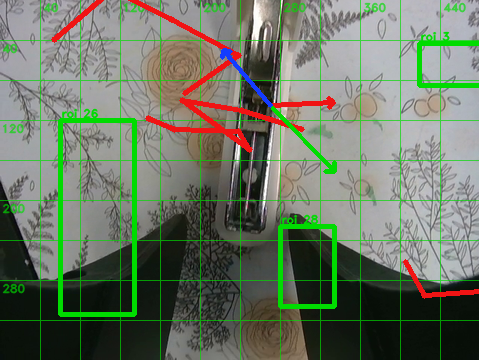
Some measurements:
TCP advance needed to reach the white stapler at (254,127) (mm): 20
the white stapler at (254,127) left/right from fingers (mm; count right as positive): +8
